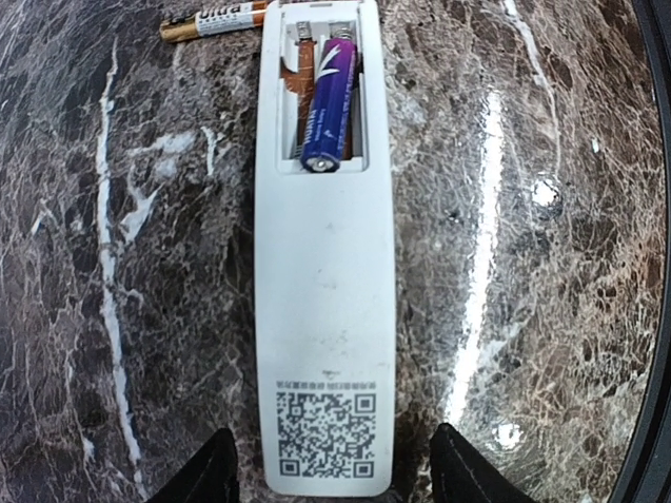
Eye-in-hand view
Could you tell me how far apart pixel x=554, y=68 and pixel x=402, y=69 really are? Give it in meters.
Answer:
~0.063 m
Is it the case that pixel x=268, y=365 lies farther from the camera than pixel x=416, y=252? Write 1 for yes and 0 for no.
Answer:
0
Could you estimate how far pixel x=215, y=244 is from the camera? Give it in meters.
Answer:
~0.111 m
